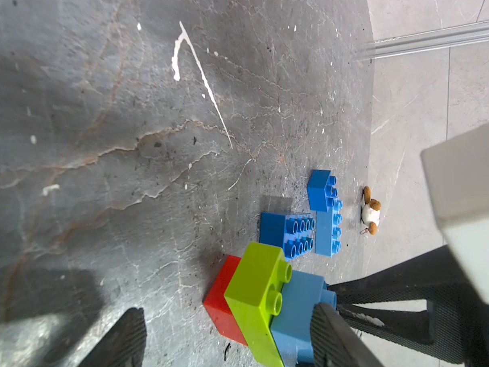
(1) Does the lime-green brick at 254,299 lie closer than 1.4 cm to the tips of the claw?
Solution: No
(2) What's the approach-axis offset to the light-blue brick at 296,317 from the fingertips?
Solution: 2.2 cm
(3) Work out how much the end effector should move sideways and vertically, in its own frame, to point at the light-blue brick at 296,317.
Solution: 3.2 cm right; 2.7 cm down
